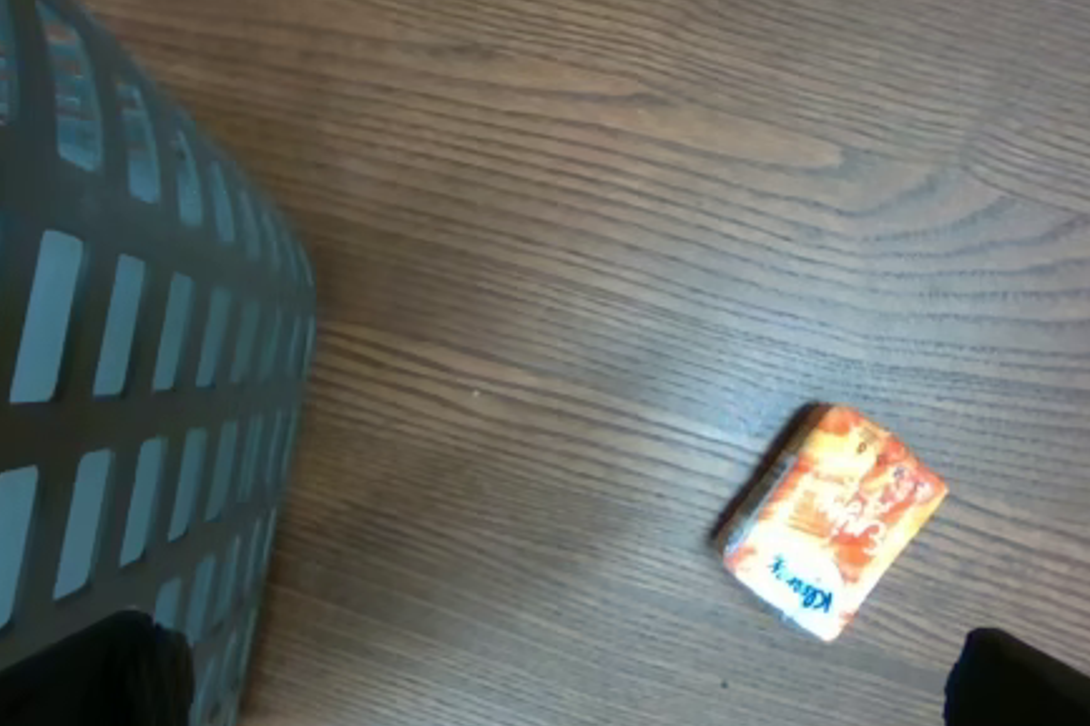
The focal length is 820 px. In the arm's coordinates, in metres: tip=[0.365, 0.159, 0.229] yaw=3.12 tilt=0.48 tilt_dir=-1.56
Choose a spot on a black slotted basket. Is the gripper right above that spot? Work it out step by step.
Black slotted basket: pixel (36, 342)
Going straight down, the gripper lands at: (569, 474)
Offset right in the image: about -0.078 m
Offset up in the image: about 0.038 m
Image right, in the arm's axes = (cos(yaw), sin(yaw)) = (cos(3.12), sin(3.12)) = (-1.000, 0.022)
Image up, in the arm's axes = (-sin(yaw), cos(yaw)) = (-0.022, -1.000)
Move = offset right * image right + offset up * image up = -0.078 * (-1.000, 0.022) + 0.038 * (-0.022, -1.000) = (0.077, -0.040) m
New position = tip + move = (0.365, 0.159) + (0.077, -0.040) = (0.442, 0.119) m
Distance to move = sqrt(0.077^2 + (-0.040)^2) = 0.087 m
Lined up (within 0.02 m)? 0.087 >= 0.02, so no
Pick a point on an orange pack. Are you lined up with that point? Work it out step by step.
Orange pack: pixel (845, 496)
Going straight down, the gripper lands at: (569, 474)
Offset right in the image: about 0.103 m
Offset up in the image: about -0.004 m
Image right, in the arm's axes = (cos(yaw), sin(yaw)) = (cos(3.12), sin(3.12)) = (-1.000, 0.022)
Image up, in the arm's axes = (-sin(yaw), cos(yaw)) = (-0.022, -1.000)
Move = offset right * image right + offset up * image up = 0.103 * (-1.000, 0.022) + (-0.004) * (-0.022, -1.000) = (-0.103, 0.006) m
New position = tip + move = (0.365, 0.159) + (-0.103, 0.006) = (0.262, 0.165) m
Distance to move = sqrt((-0.103)^2 + 0.006^2) = 0.103 m
Lined up (within 0.02 m)? 0.103 >= 0.02, so no
